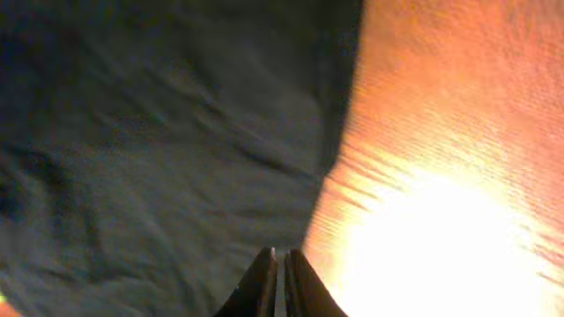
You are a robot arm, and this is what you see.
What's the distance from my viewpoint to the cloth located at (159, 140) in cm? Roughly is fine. 19
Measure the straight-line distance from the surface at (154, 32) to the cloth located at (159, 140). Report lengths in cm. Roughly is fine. 7
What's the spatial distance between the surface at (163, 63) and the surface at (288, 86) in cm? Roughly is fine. 8
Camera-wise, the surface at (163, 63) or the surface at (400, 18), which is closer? surface at (400, 18)
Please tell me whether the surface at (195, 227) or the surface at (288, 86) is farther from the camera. surface at (195, 227)
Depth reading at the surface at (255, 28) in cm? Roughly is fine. 16
